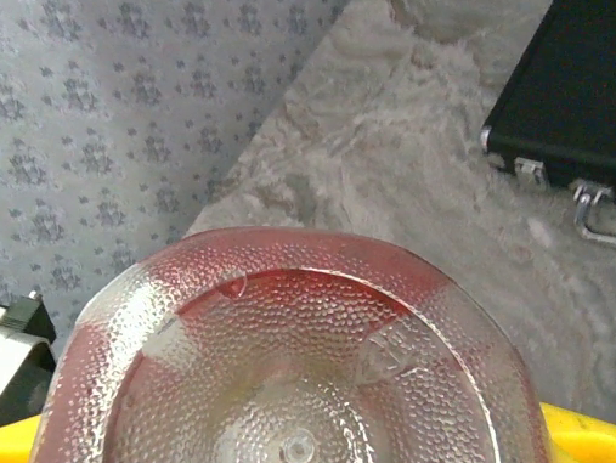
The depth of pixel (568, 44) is 17 in.
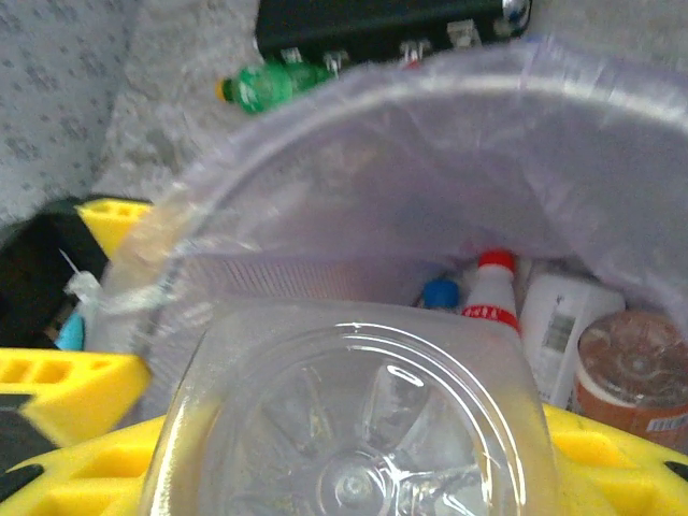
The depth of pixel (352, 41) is 17 in.
